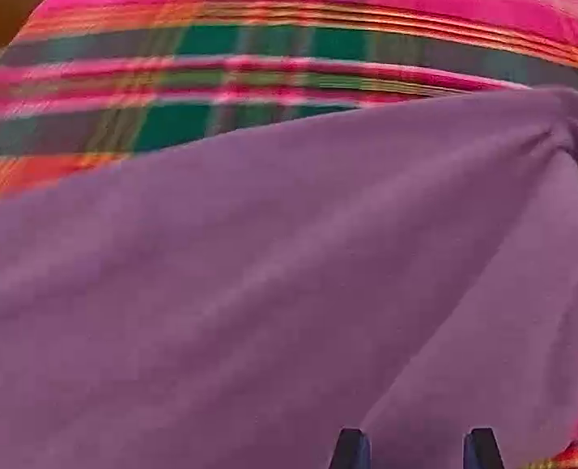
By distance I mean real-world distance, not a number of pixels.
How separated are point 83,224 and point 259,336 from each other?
9.1 cm

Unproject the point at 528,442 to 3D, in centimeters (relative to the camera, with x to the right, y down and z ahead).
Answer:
(8.3, 7.4, 15.0)

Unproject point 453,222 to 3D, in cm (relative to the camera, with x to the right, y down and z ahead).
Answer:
(6.8, -0.6, 20.0)

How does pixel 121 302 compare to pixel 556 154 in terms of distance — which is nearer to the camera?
pixel 121 302

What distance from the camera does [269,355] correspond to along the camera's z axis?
0.172 meters

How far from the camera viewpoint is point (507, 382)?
156 millimetres

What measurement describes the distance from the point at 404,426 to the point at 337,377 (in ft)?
0.095

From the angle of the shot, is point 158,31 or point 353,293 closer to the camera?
point 353,293

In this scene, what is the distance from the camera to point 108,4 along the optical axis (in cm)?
32.0

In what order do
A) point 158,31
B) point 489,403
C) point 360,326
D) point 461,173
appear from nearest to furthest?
1. point 489,403
2. point 360,326
3. point 461,173
4. point 158,31

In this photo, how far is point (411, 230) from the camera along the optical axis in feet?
0.648

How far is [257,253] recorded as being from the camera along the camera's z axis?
192mm

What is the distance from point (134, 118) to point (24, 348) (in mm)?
132

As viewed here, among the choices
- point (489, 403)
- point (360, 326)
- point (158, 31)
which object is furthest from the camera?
point (158, 31)

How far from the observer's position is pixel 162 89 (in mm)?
266

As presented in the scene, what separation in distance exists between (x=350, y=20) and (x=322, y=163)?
0.460ft

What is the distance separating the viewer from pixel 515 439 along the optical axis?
0.492 ft

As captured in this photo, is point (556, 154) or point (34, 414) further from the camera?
point (556, 154)

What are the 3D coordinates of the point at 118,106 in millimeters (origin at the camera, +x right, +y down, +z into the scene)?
(-97, -72, 260)

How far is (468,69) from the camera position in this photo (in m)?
0.275

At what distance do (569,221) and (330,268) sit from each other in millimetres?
105

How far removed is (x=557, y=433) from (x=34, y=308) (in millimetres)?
208

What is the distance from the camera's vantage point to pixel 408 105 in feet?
0.776
